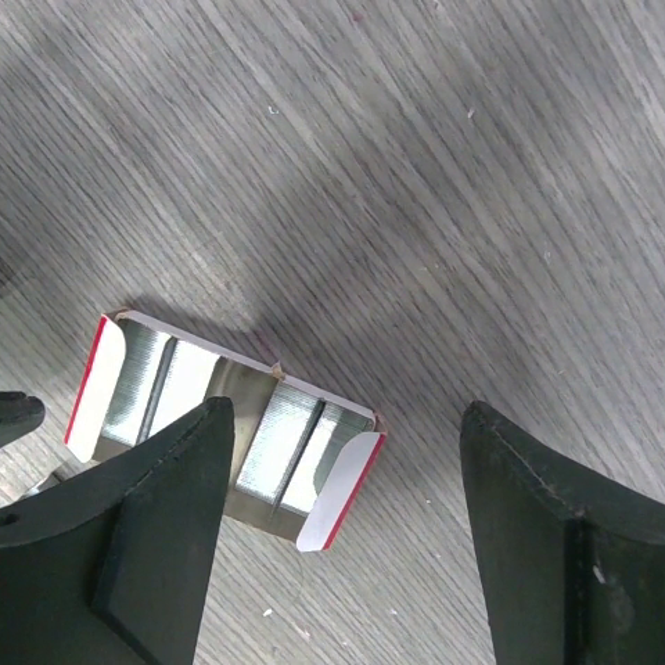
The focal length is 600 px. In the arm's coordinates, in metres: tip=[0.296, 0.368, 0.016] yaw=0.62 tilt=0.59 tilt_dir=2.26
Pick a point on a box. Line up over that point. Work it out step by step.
Box: pixel (311, 439)
Going straight down, the gripper lands at: (342, 412)
Error right in the picture ≈ -0.008 m
Error up in the picture ≈ -0.008 m
Picture right, in the arm's axes = (cos(yaw), sin(yaw)) = (cos(0.62), sin(0.62)) = (0.814, 0.581)
Picture up, in the arm's axes = (-sin(yaw), cos(yaw)) = (-0.581, 0.814)
Move = error right × picture right + error up × picture up = -0.008 × (0.814, 0.581) + (-0.008) × (-0.581, 0.814) = (-0.002, -0.011) m
Goal = tip + move = (0.296, 0.368) + (-0.002, -0.011) = (0.294, 0.357) m
Distance to move = √((-0.002)² + (-0.011)²) = 0.011 m
Lined up before the move (within 0.02 m)? 0.011 < 0.02, so yes
